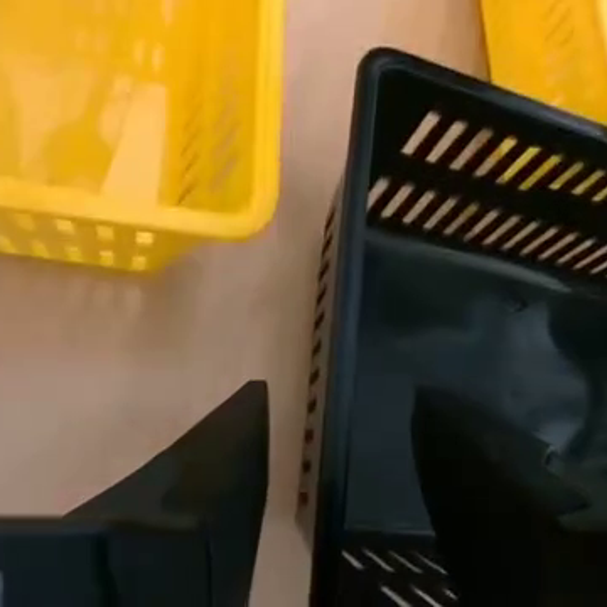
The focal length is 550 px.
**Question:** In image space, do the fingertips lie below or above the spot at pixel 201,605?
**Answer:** above

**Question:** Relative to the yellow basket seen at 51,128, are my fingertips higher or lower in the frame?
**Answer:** lower

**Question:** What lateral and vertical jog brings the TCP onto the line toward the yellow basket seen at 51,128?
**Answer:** left 0.077 metres; up 0.049 metres

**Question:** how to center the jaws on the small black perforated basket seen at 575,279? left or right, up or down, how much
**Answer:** right 0.081 metres; up 0.000 metres

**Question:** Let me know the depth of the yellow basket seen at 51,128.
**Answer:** 0.144 metres

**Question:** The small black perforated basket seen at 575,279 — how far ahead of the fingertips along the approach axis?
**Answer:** 0.077 metres

